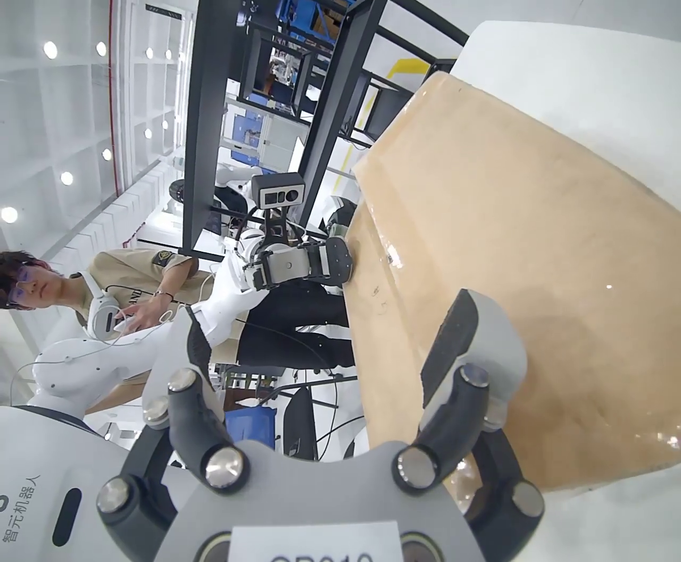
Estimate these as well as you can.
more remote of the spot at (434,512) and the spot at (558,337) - the spot at (558,337)
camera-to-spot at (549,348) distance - 108 mm
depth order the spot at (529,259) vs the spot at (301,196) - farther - the spot at (301,196)
